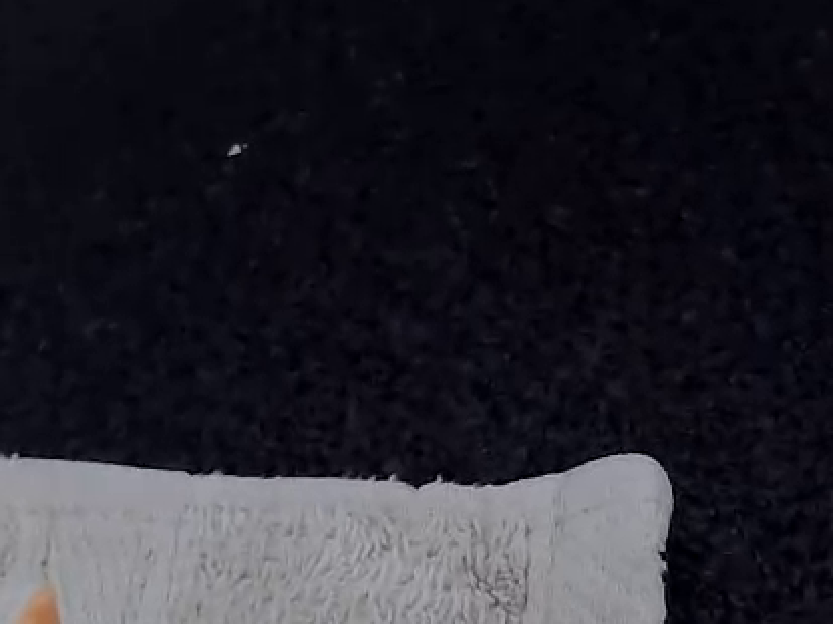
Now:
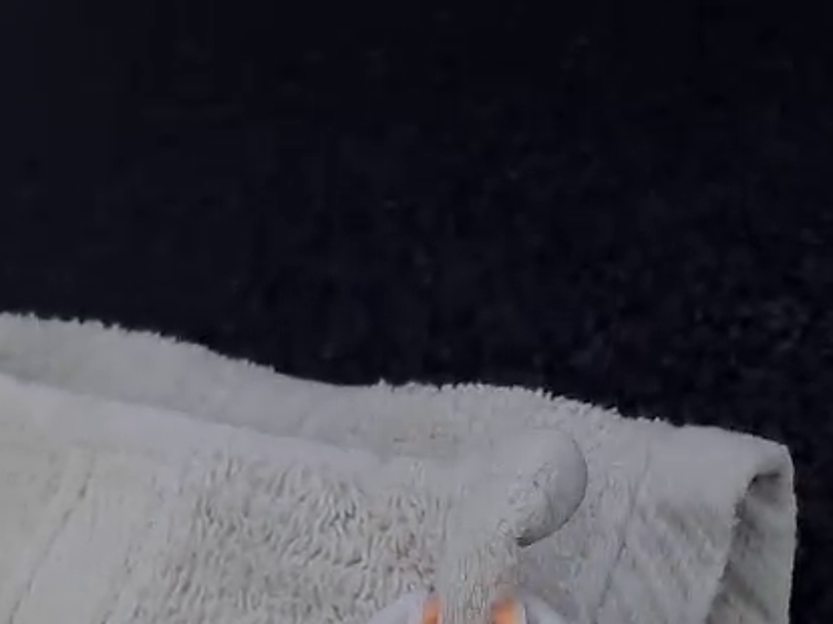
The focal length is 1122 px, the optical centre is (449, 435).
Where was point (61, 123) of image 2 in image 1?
out of view
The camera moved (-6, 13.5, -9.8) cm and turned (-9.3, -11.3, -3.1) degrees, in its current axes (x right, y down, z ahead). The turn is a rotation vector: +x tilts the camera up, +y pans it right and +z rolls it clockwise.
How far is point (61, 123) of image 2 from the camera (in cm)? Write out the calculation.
Match in image 1: out of view, so can't triangulate
Depth ≈ 27.7 cm
